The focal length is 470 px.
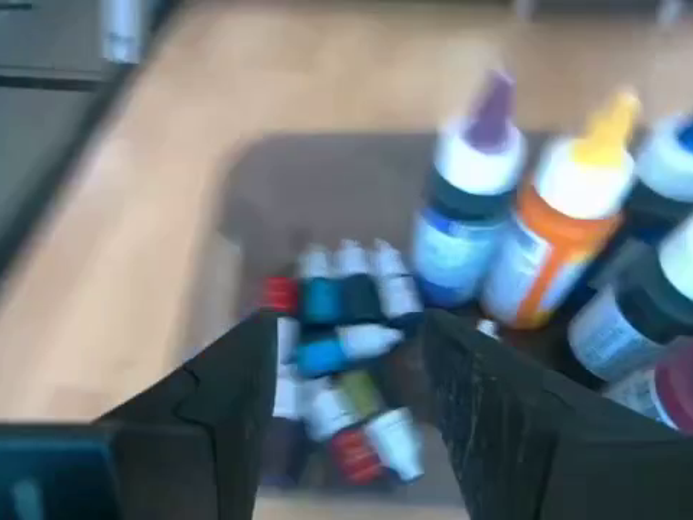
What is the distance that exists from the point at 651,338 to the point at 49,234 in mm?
288

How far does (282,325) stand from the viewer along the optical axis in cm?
19.8

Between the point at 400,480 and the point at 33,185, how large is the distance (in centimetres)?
27.1

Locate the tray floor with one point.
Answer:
(436, 451)

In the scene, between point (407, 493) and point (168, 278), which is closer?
point (407, 493)

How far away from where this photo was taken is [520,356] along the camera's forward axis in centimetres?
8.3

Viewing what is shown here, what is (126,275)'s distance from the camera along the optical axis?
0.776 feet

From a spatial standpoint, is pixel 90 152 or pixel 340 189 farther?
pixel 90 152

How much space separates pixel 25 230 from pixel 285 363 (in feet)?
0.601

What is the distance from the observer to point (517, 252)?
0.176 meters

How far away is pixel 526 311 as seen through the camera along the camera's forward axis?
0.195m

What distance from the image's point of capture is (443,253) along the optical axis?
0.612 feet

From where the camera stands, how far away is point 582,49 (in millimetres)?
334

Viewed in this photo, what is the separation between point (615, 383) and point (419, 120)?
185mm

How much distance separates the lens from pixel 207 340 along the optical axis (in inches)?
8.51

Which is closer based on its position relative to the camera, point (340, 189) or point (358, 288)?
point (358, 288)

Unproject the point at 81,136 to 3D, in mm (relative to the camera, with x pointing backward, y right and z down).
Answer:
(-298, -180, -84)

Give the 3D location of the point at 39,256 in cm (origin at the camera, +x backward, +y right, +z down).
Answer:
(-24.4, -17.2, -0.2)
